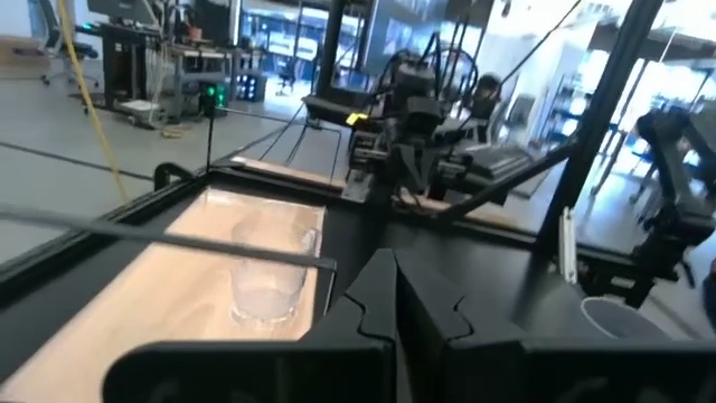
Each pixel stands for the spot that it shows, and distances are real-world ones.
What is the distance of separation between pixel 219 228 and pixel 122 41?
420.7 centimetres

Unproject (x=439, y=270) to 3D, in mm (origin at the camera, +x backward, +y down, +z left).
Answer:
(-588, 106, -127)

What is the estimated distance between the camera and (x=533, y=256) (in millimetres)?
714

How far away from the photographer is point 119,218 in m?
0.522

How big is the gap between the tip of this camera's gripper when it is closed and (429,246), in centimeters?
56.6

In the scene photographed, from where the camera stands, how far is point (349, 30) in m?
1.193

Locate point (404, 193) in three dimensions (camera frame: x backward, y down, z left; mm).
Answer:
(-876, -29, -105)

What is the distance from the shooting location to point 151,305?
13.05 inches

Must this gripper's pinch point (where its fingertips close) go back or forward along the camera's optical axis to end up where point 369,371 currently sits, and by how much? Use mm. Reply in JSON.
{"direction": "back", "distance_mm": 74}

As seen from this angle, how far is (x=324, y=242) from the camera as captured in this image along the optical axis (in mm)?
600

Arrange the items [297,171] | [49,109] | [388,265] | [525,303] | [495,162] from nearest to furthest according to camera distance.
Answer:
[388,265], [525,303], [297,171], [495,162], [49,109]

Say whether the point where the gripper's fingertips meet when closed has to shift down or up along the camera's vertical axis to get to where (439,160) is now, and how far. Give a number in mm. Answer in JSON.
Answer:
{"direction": "up", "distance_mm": 86}

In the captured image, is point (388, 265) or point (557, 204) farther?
point (557, 204)

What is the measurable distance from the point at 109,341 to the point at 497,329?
32.9 cm

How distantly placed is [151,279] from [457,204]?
1.923ft

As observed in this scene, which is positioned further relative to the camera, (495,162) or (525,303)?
(495,162)

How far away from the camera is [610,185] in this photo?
4375 mm

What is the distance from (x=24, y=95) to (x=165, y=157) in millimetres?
2235

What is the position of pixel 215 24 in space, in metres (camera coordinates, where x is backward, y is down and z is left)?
(-4.243, -2.136, 1.718)

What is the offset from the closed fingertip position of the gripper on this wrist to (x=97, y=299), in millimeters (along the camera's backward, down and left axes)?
(-217, 67, 250)

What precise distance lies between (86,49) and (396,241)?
15.563 feet

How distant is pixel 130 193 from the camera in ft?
7.843

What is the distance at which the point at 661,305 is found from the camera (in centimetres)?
253.9

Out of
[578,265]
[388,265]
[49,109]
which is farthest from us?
[49,109]

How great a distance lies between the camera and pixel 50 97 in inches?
156.87

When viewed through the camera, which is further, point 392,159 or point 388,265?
point 392,159

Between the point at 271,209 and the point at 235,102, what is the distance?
4576mm
